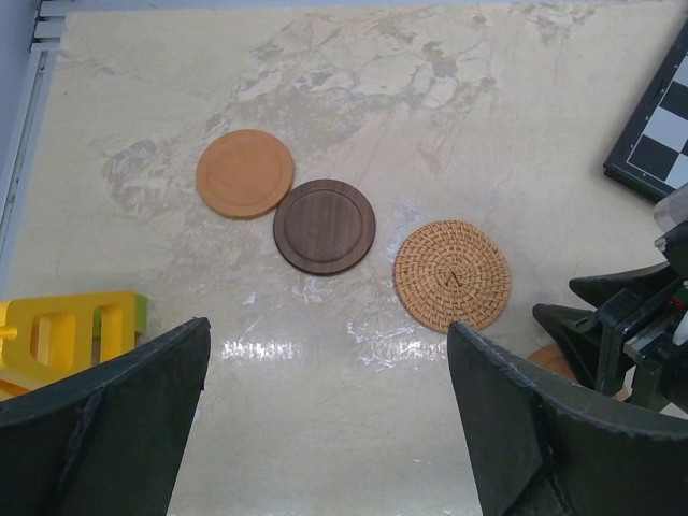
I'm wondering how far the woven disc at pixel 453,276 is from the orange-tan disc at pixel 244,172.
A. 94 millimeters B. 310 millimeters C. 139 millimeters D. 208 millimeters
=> D
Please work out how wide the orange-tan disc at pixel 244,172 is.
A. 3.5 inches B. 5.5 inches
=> A
